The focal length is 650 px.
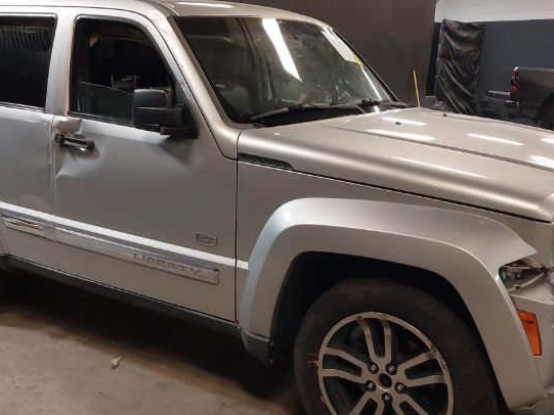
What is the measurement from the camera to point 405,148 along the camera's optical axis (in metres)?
2.69

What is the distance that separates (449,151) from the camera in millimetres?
2690

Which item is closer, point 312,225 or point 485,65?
point 312,225

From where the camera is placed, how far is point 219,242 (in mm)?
2970

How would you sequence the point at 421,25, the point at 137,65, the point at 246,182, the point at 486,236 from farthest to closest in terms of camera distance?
the point at 421,25, the point at 137,65, the point at 246,182, the point at 486,236

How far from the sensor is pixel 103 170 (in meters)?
3.28

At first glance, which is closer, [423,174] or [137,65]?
[423,174]

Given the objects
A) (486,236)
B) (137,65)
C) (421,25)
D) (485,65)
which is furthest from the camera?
(485,65)

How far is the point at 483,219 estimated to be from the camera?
232 cm

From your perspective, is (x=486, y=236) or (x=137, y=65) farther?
(x=137, y=65)

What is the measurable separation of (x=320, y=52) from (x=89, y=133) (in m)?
1.42

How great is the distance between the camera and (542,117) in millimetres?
11722

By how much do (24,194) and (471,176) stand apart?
2.51m

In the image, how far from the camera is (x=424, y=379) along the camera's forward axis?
249 cm

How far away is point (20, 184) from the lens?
3686 mm

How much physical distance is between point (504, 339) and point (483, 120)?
1.69m

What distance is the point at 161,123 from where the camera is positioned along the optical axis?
287 centimetres

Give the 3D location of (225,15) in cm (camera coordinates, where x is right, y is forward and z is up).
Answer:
(-27, 346, 102)

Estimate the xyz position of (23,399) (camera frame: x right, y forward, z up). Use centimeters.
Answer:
(-129, 329, -98)

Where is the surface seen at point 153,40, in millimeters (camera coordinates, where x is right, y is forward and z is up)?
(-605, 3163, 817)

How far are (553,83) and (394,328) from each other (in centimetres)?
1015

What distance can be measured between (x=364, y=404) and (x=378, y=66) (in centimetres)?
896

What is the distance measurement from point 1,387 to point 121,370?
0.62 metres
